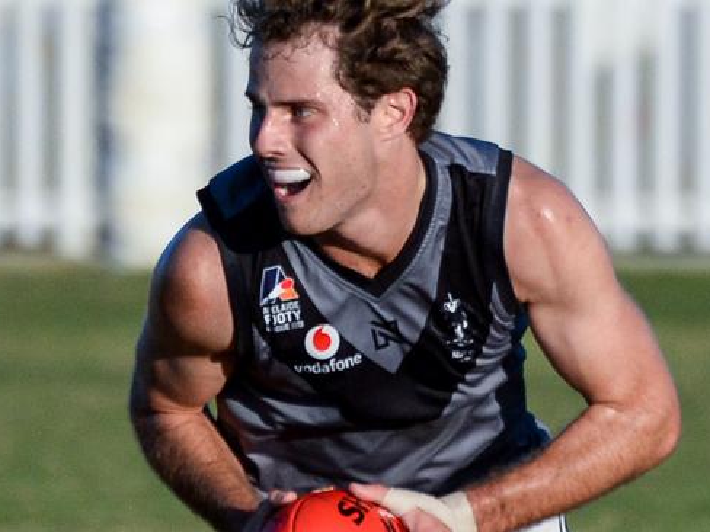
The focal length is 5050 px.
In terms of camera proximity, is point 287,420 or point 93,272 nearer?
point 287,420

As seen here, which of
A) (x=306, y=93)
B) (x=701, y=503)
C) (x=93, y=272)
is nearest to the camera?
(x=306, y=93)

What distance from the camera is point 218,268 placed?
11702mm

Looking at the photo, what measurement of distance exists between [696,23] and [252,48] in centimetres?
2419

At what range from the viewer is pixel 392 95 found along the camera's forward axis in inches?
450

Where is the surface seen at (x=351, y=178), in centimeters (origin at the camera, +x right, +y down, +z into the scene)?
(-1, -20, 1128)

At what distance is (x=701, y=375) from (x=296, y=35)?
590 inches

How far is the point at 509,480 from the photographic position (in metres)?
11.8

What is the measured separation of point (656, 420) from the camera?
465 inches

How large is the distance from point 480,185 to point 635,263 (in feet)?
75.3

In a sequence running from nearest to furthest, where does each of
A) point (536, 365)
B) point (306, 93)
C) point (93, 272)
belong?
point (306, 93) < point (536, 365) < point (93, 272)

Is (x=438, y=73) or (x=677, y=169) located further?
(x=677, y=169)

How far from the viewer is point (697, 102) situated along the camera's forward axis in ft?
117

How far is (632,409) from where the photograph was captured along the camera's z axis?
38.7ft

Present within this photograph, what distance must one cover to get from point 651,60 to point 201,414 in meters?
23.3

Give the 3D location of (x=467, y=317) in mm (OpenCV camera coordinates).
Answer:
(264, 121, 11829)

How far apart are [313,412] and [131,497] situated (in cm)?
739

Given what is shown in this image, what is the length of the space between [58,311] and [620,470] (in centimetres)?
1874

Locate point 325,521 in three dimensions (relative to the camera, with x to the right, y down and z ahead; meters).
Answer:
(-0.06, 0.55, 10.97)

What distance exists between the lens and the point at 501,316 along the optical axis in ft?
39.0

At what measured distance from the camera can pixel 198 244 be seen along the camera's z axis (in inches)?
462

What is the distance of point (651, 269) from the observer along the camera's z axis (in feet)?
112
